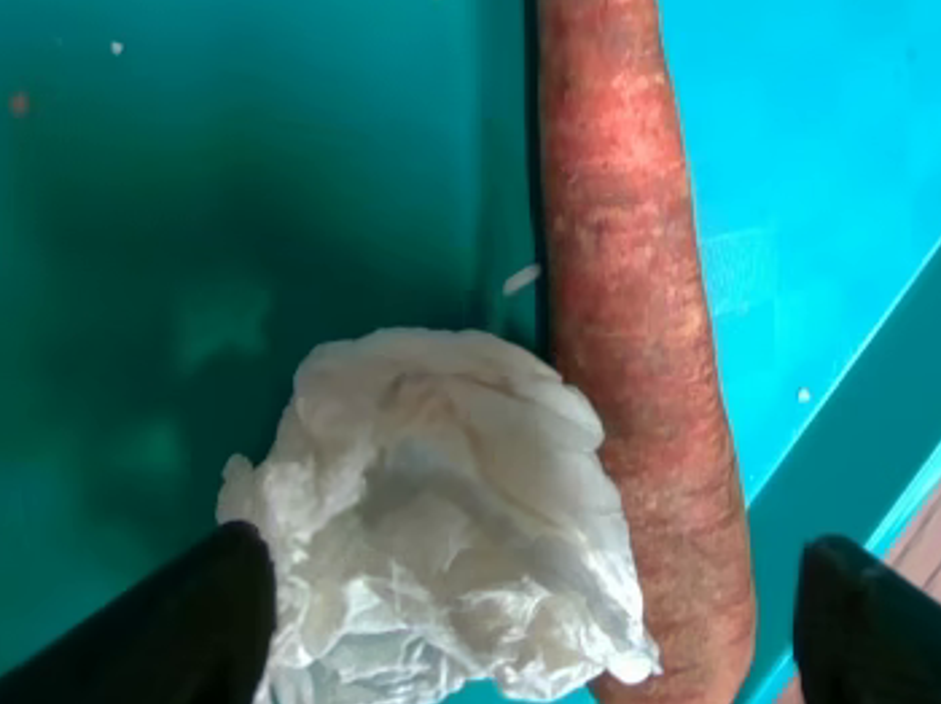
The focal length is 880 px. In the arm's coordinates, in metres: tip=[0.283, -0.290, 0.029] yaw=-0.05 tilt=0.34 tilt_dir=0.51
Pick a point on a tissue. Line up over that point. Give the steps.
Tissue: pixel (442, 528)
Where the gripper would land: (528, 569)
Offset right in the picture ≈ -0.009 m
Offset up in the picture ≈ 0.006 m
Picture right, in the arm's axes = (cos(yaw), sin(yaw)) = (cos(-0.05), sin(-0.05)) = (0.999, -0.050)
Picture up, in the arm's axes = (-sin(yaw), cos(yaw)) = (0.050, 0.999)
Move = offset right * picture right + offset up * picture up = -0.009 * (0.999, -0.050) + 0.006 * (0.050, 0.999) = (-0.009, 0.006) m
New position = tip + move = (0.283, -0.290) + (-0.009, 0.006) = (0.274, -0.284) m
Length of the move = sqrt((-0.009)^2 + 0.006^2) = 0.011 m
Lined up already (within 0.02 m)? 0.011 < 0.02, so yes
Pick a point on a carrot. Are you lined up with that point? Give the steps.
Carrot: pixel (630, 286)
Where the gripper would land: (528, 569)
Offset right in the picture ≈ 0.018 m
Offset up in the picture ≈ 0.026 m
Picture right, in the arm's axes = (cos(yaw), sin(yaw)) = (cos(-0.05), sin(-0.05)) = (0.999, -0.050)
Picture up, in the arm's axes = (-sin(yaw), cos(yaw)) = (0.050, 0.999)
Move = offset right * picture right + offset up * picture up = 0.018 * (0.999, -0.050) + 0.026 * (0.050, 0.999) = (0.019, 0.025) m
New position = tip + move = (0.283, -0.290) + (0.019, 0.025) = (0.302, -0.265) m
Length of the move = sqrt(0.019^2 + 0.025^2) = 0.031 m
Lined up (within 0.02 m)? 0.031 >= 0.02, so no
